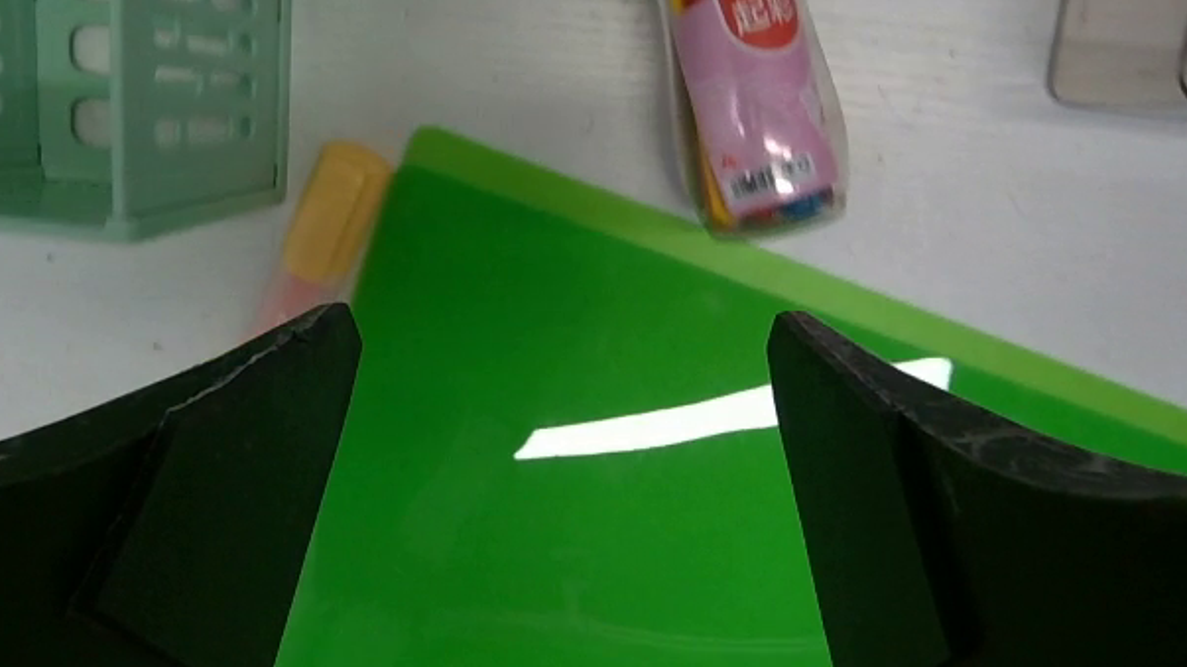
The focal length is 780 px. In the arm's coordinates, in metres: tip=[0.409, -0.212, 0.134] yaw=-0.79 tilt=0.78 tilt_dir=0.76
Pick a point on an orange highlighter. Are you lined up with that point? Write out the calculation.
Orange highlighter: at (337, 211)
Going straight down, the gripper lands at: (567, 254)
Gap right in the image ≈ -0.072 m
Gap up in the image ≈ 0.015 m
Image right, in the arm's axes = (cos(yaw), sin(yaw)) = (cos(-0.79), sin(-0.79)) = (0.704, -0.710)
Image up, in the arm's axes = (-sin(yaw), cos(yaw)) = (0.710, 0.704)
Move = gap right × image right + gap up × image up = -0.072 × (0.704, -0.710) + 0.015 × (0.710, 0.704) = (-0.040, 0.062) m
Goal = tip + move = (0.409, -0.212) + (-0.040, 0.062) = (0.369, -0.150) m
Distance to move = √((-0.040)² + 0.062²) = 0.074 m
Lined up (within 0.02 m)? 0.074 ≥ 0.02, so no
